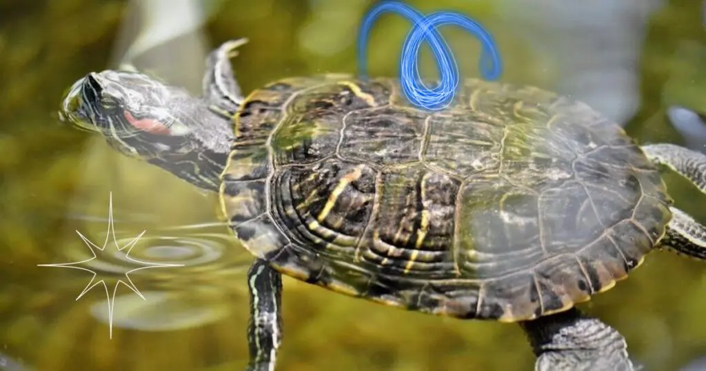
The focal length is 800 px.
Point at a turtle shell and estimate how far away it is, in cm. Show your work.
Position in the image: (442, 195)
Endpoints: (224, 174), (669, 220)
Apparent size = sqrt((669 - 224)^2 + (220 - 174)^2) = 447 px
Physical size: about 19.0 cm
Distance = focal length * physical size / apparent size = 800 * 19.0 / 447 = 34.0 cm
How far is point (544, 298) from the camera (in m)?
0.33
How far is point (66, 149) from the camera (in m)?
0.42
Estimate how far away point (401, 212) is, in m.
0.34
